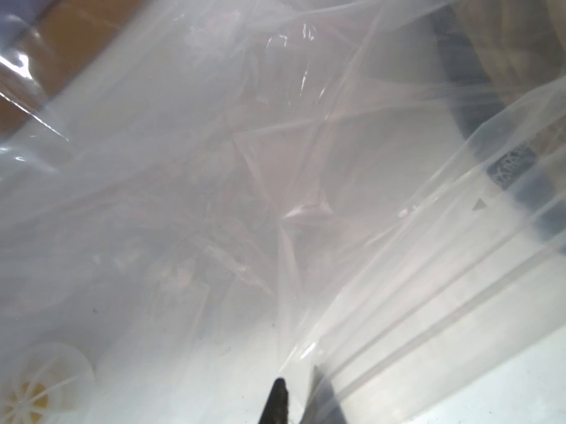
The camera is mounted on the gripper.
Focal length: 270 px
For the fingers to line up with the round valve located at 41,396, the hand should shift 14.2 cm left.
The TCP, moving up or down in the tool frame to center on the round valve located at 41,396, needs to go 5.5 cm down.
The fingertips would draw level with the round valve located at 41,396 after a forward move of 3.4 cm.
